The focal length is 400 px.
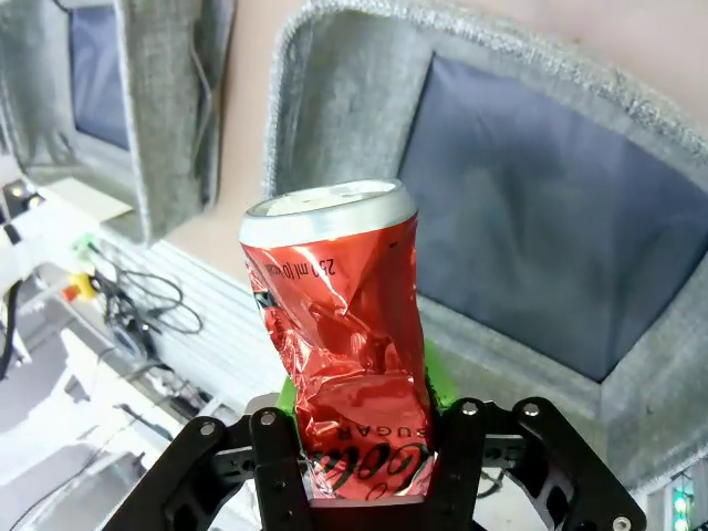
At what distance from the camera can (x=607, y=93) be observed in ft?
0.33

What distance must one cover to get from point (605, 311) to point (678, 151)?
120mm

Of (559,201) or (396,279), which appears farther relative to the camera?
(559,201)

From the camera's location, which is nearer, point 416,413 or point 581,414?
point 416,413

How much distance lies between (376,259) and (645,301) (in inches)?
8.94

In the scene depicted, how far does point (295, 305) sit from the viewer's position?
10.1cm

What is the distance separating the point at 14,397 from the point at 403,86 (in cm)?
375.5

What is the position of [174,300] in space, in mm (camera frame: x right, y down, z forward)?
(-350, 54, 736)

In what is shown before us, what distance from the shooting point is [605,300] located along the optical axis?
234 mm

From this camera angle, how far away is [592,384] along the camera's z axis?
0.27m

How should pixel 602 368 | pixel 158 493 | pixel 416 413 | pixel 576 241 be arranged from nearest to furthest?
pixel 158 493 < pixel 416 413 < pixel 576 241 < pixel 602 368

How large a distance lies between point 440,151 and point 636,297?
16.2cm

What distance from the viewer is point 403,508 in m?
0.08

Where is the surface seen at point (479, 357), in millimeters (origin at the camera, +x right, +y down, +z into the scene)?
(96, 65, 296)

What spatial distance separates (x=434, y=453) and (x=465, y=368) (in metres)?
0.20

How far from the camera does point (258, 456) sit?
0.298 feet

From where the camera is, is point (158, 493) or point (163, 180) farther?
point (163, 180)

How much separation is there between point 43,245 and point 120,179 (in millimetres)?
451

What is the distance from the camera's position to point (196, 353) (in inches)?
31.59

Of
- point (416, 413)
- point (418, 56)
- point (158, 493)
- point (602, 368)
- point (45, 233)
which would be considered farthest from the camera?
point (45, 233)

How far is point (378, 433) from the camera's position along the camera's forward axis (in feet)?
0.34

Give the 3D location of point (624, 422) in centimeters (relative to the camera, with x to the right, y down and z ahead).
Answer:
(20.7, 11.4, 24.6)

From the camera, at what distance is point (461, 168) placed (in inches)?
9.31
